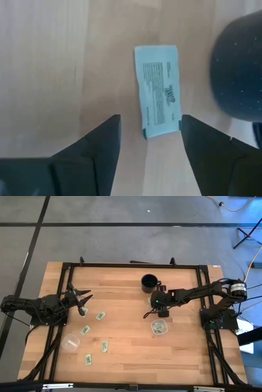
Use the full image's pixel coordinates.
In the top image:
1. The black mug seen at <259, 76>: how far in front of the fingers, along the direction the hand points?
1.2 cm
2. You're looking through the wrist camera. How would you move to aim straight at the black mug seen at <259, 76>?
Right by 6.8 cm, up by 3.0 cm
3. hand lined up w/ the pale green paper sachet seen at <159, 96> to within 3 cm?
Yes
4. How much farther forward along the gripper's pointing direction is the pale green paper sachet seen at <159, 96> than the fingertips?
2.4 cm
